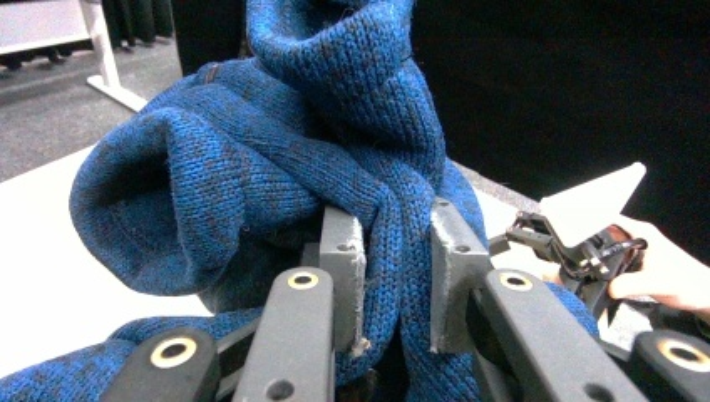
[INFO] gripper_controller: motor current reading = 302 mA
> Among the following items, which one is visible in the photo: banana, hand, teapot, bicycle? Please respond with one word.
Hand
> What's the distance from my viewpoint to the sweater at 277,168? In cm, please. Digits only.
9.3
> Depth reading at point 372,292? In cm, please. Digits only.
8.6
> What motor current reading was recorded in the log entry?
The recorded motor current reading was 302 mA.
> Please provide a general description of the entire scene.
A grey two-fingered gripper is positioned around a bunched piece of blue knitted fabric above a white surface. On the right, a person's hand is near a dark mechanical device with a white panel. A grey floor and dark areas are visible in the background.
